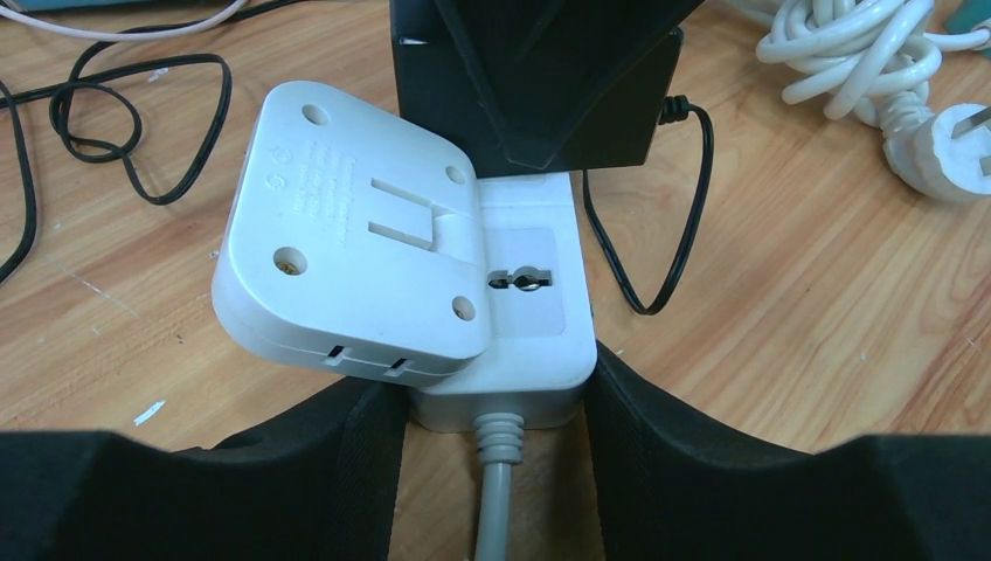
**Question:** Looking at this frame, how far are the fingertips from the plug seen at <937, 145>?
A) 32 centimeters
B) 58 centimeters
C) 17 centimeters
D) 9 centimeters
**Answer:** C)

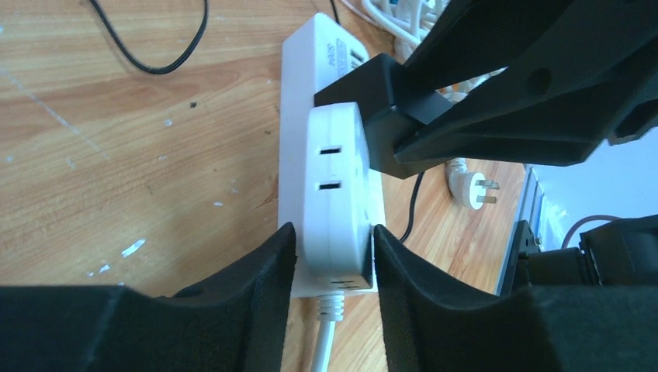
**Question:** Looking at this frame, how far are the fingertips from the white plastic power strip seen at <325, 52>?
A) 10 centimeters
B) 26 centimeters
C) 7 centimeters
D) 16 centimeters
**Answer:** A)

